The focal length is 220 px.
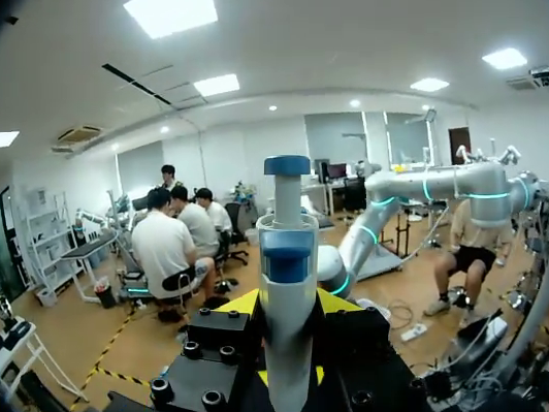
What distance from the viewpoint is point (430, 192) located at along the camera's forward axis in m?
0.542

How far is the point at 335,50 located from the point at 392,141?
429.7 cm

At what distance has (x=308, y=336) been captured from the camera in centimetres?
8.7

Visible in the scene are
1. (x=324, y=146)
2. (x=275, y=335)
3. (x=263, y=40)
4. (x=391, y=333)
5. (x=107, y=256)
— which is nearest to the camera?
(x=275, y=335)

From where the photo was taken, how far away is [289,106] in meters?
4.315

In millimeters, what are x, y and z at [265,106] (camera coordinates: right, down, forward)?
(-193, -1998, 4106)

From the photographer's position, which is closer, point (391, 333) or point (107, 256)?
point (391, 333)

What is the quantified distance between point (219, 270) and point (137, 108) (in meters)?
2.784

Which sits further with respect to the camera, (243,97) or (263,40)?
(243,97)

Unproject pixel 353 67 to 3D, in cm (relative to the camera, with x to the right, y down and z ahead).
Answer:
(111.5, -201.9, 257.0)

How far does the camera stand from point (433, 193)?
0.535m

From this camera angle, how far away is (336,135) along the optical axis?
5439mm

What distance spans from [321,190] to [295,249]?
5.209 meters

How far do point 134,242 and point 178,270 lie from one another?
16.71 inches

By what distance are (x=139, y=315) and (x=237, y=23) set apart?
3.133 m

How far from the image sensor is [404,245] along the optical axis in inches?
108.59

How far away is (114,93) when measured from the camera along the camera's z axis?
190.9 cm

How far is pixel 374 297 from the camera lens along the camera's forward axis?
184.5 cm

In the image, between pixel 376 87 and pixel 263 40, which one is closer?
pixel 263 40

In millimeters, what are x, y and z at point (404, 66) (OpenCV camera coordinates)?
(1887, -2095, 2344)

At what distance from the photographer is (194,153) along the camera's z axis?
5.229 meters

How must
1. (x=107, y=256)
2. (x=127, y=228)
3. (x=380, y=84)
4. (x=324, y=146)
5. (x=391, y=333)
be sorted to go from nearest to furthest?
(x=391, y=333)
(x=127, y=228)
(x=380, y=84)
(x=107, y=256)
(x=324, y=146)

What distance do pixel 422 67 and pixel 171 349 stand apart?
4.662m
